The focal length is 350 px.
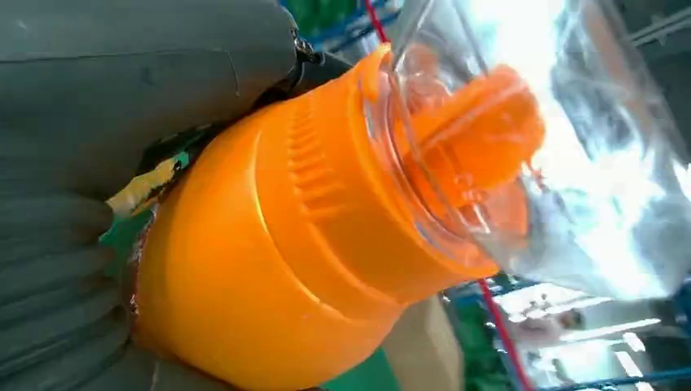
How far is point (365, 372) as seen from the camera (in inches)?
28.09
